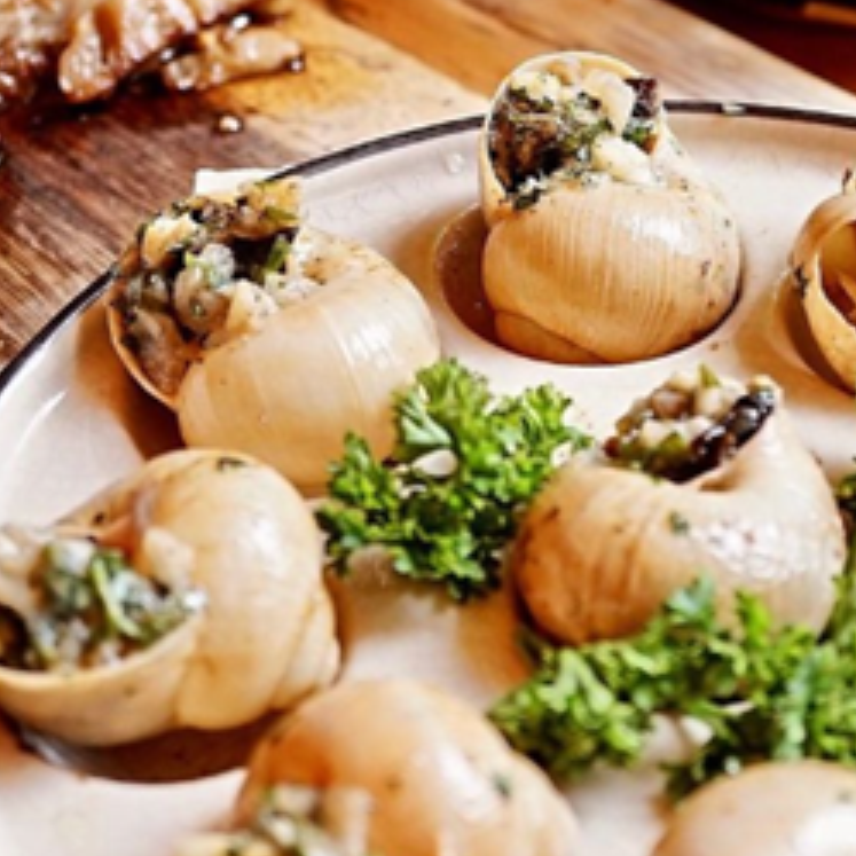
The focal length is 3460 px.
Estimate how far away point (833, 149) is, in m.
0.47
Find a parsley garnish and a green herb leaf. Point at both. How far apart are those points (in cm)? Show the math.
Parsley garnish: pixel (448, 479), depth ≈ 40.7 cm
Green herb leaf: pixel (709, 689), depth ≈ 37.9 cm
Gap in the image plane ≈ 3.7 cm
Depth gap = 40.7 − 37.9 = 2.8 cm
Total distance = √(gap in the image plane² + depth gap²) = √(3.7² + 2.8²) = 4.6 cm
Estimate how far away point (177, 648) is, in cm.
37.1
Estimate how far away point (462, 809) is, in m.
0.35
